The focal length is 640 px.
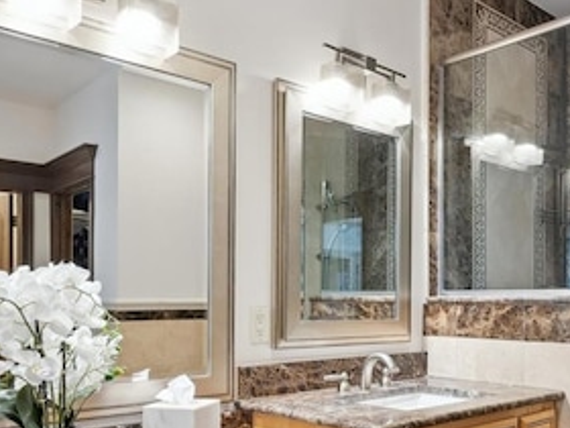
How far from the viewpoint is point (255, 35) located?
2274 mm

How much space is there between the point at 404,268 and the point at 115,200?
1194 mm

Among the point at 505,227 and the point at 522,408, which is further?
the point at 505,227

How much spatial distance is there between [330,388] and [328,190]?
0.72 metres

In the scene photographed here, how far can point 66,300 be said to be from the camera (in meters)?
1.48

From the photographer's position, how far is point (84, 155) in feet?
6.27

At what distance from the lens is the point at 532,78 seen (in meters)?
2.72

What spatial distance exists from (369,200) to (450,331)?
0.63m

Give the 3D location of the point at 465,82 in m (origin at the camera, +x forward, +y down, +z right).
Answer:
(2.80, -0.56, 0.79)

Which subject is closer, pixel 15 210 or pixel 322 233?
pixel 15 210

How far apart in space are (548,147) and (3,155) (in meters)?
2.03

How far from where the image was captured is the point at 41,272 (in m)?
1.51

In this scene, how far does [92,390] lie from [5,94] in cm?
78

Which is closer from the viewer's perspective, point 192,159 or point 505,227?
point 192,159

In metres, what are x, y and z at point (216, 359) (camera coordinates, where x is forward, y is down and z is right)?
(2.02, 0.46, -0.20)

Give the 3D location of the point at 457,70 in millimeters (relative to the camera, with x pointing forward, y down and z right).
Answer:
(2802, -612, 752)

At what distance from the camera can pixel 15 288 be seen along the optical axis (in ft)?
4.80

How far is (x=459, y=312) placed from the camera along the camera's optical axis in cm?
252

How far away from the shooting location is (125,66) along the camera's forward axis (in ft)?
6.52

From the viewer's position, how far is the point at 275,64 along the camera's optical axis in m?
2.32

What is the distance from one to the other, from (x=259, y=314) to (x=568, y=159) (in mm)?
1457
